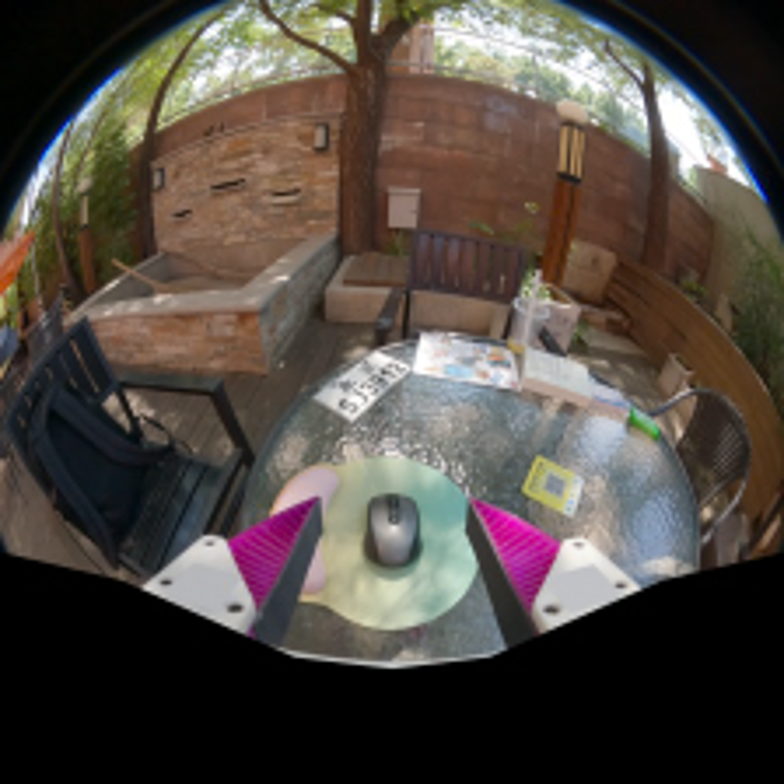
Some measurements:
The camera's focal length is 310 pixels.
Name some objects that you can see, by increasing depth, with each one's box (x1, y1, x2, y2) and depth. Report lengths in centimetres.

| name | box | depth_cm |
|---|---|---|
| green mouse pad | [301, 458, 476, 630] | 26.5 |
| gray computer mouse | [364, 494, 420, 567] | 28.7 |
| yellow card | [522, 455, 584, 518] | 38.7 |
| green marker | [626, 406, 662, 441] | 48.3 |
| paper map | [315, 354, 410, 420] | 53.4 |
| white book | [522, 346, 592, 406] | 55.4 |
| clear plastic bottle | [508, 298, 550, 354] | 60.9 |
| paper map | [413, 332, 518, 388] | 61.9 |
| brown wooden chair | [374, 231, 532, 346] | 117.6 |

